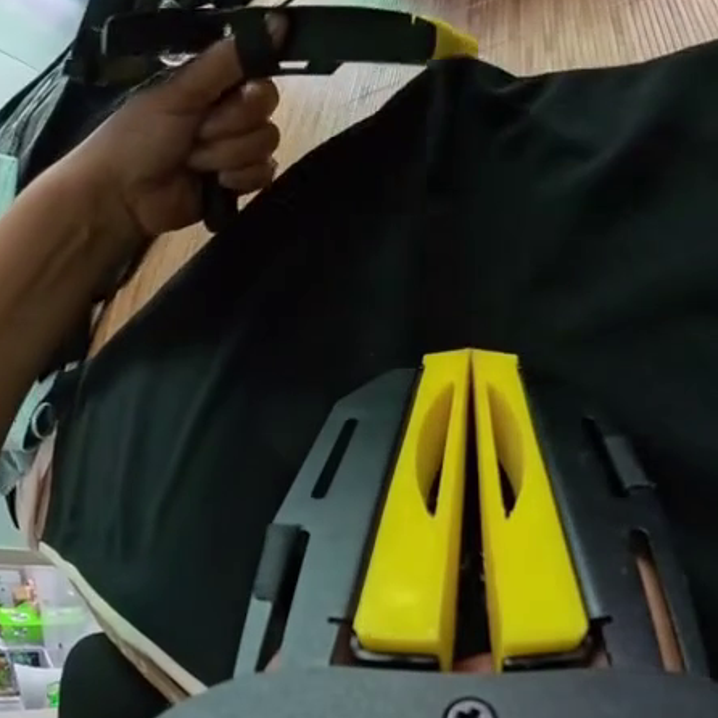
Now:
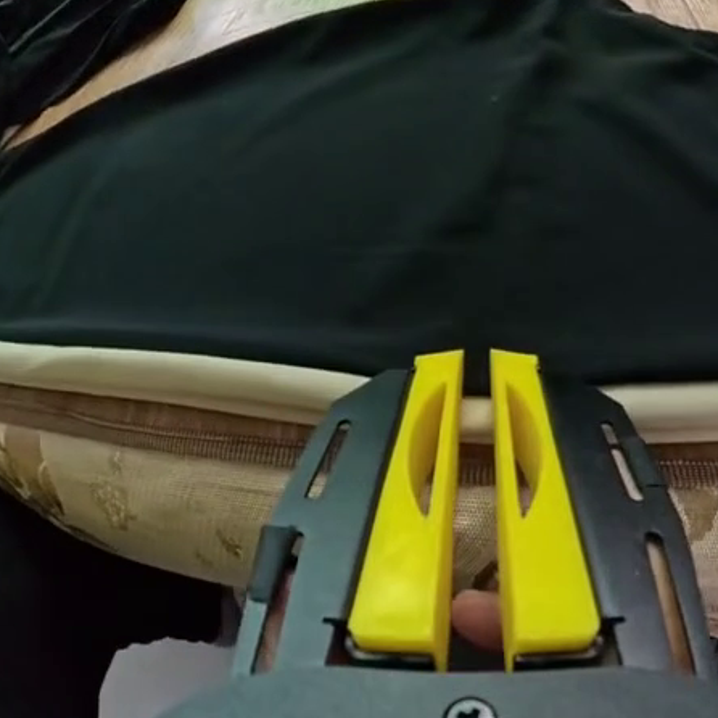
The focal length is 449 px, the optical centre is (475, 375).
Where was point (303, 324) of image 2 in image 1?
out of view
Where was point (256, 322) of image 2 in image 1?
hidden
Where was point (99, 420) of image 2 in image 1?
hidden
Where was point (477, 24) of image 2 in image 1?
[480, 208]
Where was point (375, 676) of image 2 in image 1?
on the gripper
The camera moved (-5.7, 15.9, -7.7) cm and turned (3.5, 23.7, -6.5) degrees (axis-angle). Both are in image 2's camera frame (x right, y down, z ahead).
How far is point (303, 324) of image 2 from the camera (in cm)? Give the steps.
Match in image 1: out of view, so can't triangulate
Estimated depth: about 17.4 cm
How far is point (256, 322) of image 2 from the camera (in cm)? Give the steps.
Match in image 1: hidden, so can't triangulate
Estimated depth: about 17.5 cm
